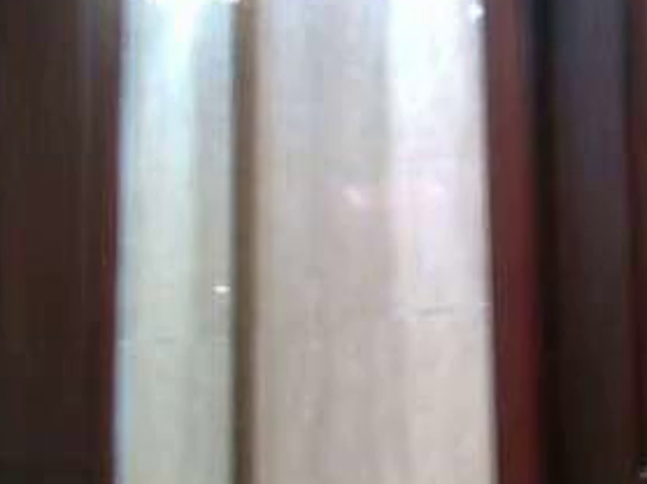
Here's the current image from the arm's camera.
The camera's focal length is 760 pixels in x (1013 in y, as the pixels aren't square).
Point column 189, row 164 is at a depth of 141 cm.
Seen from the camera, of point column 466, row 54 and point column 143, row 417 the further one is point column 143, row 417.
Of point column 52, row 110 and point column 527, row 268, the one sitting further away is point column 52, row 110.
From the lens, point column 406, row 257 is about 117 cm away.
